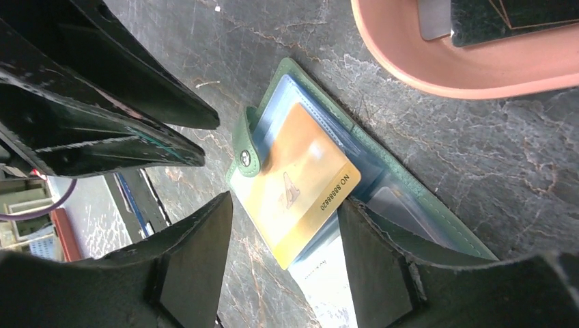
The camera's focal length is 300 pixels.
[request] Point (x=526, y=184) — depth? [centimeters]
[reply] About 10.3 cm.
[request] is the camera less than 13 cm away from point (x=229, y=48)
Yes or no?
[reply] No.
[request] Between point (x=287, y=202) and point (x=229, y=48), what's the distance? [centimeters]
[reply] About 11.3 cm.
